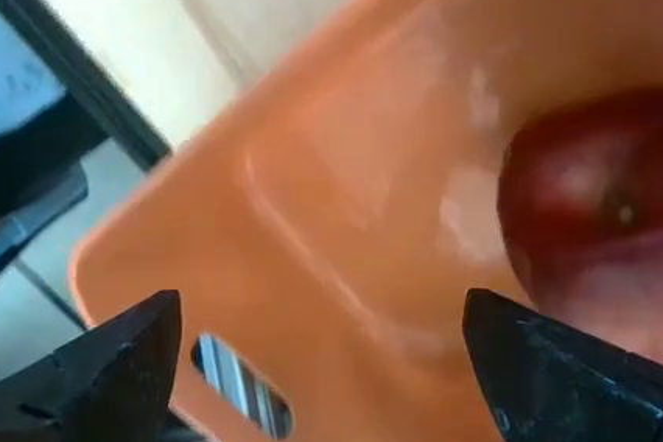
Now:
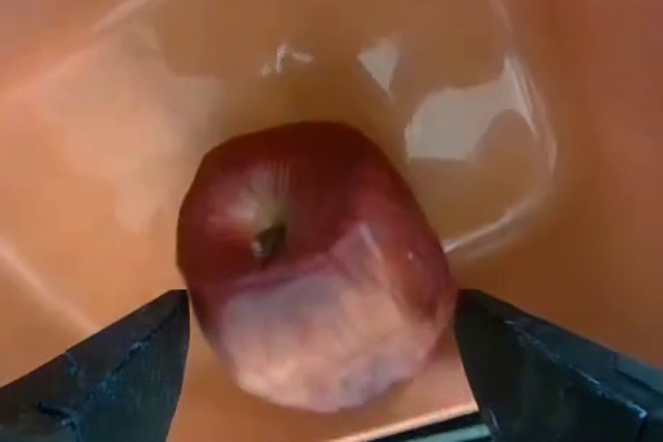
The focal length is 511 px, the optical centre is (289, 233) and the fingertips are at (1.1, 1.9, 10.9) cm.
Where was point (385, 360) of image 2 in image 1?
out of view
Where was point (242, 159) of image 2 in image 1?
[568, 134]
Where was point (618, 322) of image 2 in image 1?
out of view
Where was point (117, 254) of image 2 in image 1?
[400, 254]
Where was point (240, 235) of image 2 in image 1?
[575, 210]
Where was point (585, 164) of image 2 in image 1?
out of view
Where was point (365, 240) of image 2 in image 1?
out of view
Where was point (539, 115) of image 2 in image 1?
out of view
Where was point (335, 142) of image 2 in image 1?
out of view
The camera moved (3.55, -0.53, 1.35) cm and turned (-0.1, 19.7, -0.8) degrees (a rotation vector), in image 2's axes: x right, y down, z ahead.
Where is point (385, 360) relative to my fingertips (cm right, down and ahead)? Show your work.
In image 1: out of view, so can't triangulate
Estimated depth ≈ 11.2 cm
Right of the camera = (x − centre x) × depth ÷ focal length = (385 − 289) × 11.2 ÷ 511 = 2.1 cm
Down from the camera = (y − centre y) × depth ÷ focal length = (360 − 233) × 11.2 ÷ 511 = 2.8 cm
Offset = (right, down, depth) − fingertips = (2.1, 2.8, 11.2) − (1.1, 1.9, 10.9) = (1.0, 0.9, 0.3) cm
Would the fingertips close on that exact spot? yes
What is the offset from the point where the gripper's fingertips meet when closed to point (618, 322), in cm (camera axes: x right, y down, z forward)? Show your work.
In image 1: out of view, so can't triangulate
Estimated depth ≈ 11.4 cm
Right of the camera = (x − centre x) × depth ÷ focal length = (618 − 289) × 11.4 ÷ 511 = 7.3 cm
Down from the camera = (y − centre y) × depth ÷ focal length = (322 − 233) × 11.4 ÷ 511 = 2.0 cm
Offset = (right, down, depth) − fingertips = (7.3, 2.0, 11.4) − (1.1, 1.9, 10.9) = (6.2, 0.1, 0.5) cm
Would the fingertips close on that exact spot? no
